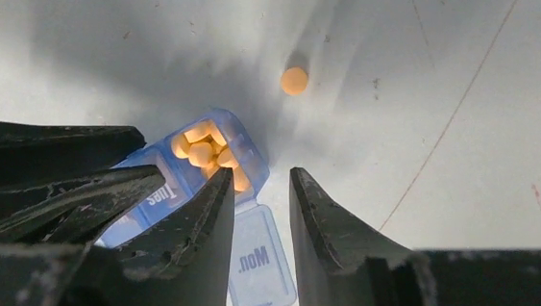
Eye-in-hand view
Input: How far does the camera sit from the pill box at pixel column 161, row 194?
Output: 180 mm
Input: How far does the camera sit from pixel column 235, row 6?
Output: 159 mm
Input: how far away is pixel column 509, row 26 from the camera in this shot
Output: 137 mm
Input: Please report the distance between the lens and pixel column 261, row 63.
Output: 165 mm
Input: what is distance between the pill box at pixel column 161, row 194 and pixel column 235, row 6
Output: 85 mm
